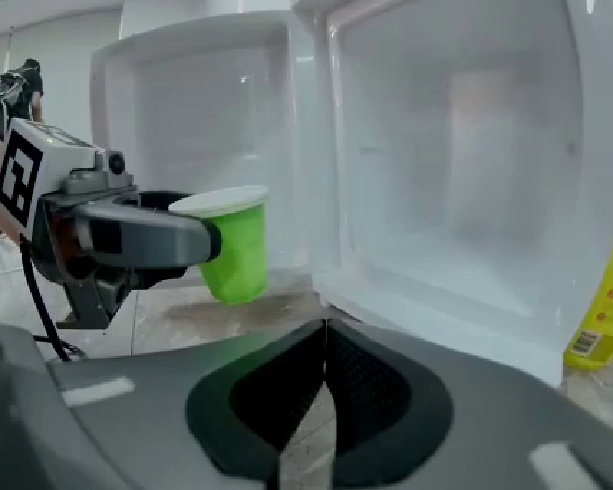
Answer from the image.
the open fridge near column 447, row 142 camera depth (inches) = 10.3
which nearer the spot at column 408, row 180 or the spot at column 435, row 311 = spot at column 435, row 311
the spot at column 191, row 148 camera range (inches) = 10.0
